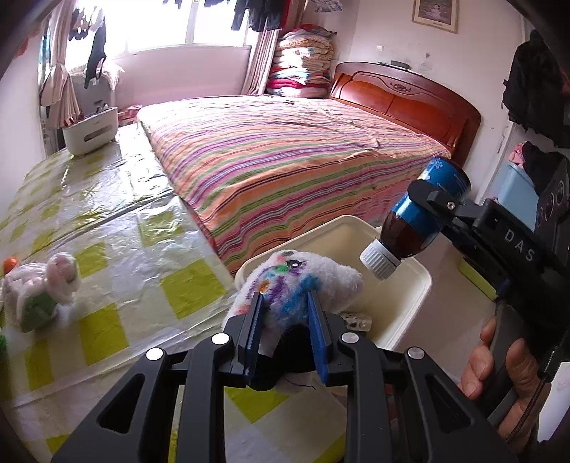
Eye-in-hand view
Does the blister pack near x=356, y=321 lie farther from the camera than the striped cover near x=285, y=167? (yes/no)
no
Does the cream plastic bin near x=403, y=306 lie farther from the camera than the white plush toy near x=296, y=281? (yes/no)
yes
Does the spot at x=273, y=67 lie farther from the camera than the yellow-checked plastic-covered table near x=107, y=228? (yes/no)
yes
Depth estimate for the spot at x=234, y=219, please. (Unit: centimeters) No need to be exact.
34 cm or so.
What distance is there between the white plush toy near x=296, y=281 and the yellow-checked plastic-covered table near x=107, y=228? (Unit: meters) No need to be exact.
It's about 0.29 m.
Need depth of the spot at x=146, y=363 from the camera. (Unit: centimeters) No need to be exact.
6 cm from the camera.
